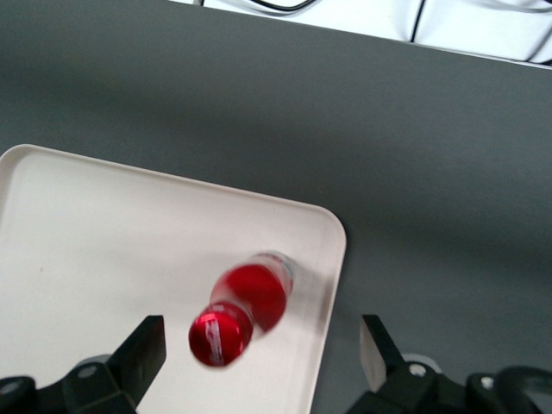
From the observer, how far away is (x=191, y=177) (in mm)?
347

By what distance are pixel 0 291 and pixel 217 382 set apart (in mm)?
253

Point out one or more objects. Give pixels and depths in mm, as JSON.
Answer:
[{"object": "bottle", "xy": [246, 311], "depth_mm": 173}, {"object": "tray", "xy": [113, 234], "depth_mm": 349}]

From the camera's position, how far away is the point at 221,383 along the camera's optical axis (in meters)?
0.333

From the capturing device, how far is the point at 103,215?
13.81 inches

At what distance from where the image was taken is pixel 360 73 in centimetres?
34.1

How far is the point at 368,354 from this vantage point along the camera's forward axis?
0.119 metres

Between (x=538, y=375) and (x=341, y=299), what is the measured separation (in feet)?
0.534

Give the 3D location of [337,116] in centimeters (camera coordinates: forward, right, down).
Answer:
(34.0, 5.9, -9.4)

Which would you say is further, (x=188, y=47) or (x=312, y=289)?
(x=188, y=47)

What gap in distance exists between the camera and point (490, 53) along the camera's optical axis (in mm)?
336

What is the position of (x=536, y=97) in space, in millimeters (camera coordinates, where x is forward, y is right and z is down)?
(328, 256, -110)

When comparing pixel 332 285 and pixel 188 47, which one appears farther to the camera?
pixel 188 47

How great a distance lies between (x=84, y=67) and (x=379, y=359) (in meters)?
0.409

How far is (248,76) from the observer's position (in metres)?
0.348

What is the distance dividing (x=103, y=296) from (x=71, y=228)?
0.264 ft

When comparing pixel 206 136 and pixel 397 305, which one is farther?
pixel 206 136

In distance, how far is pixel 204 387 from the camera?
13.12 inches
